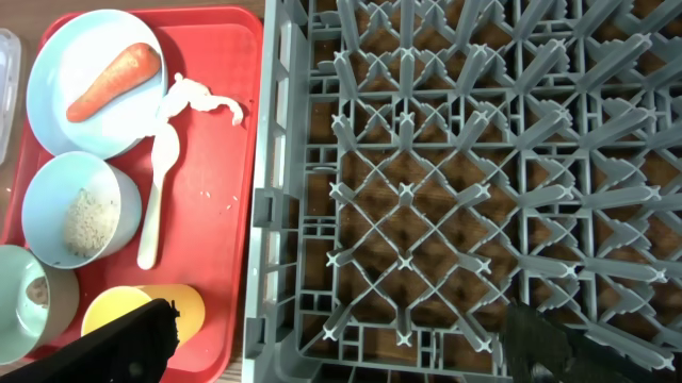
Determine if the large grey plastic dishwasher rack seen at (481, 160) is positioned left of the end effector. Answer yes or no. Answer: no
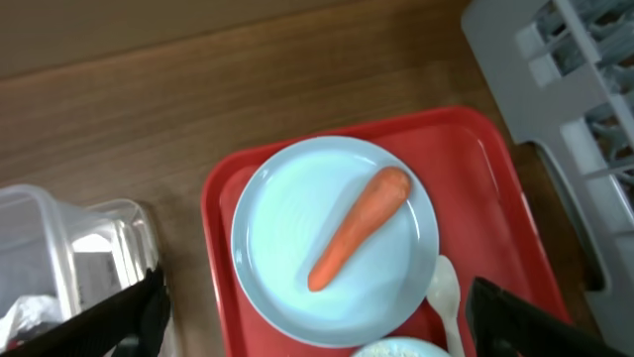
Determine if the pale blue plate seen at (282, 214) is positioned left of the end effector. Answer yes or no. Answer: yes
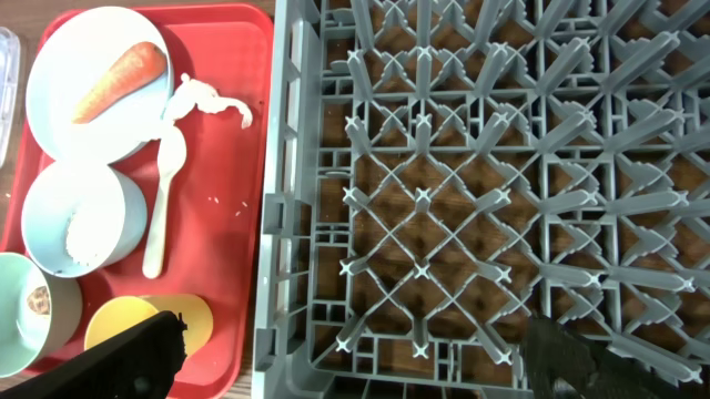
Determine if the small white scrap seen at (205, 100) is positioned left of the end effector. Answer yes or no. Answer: yes
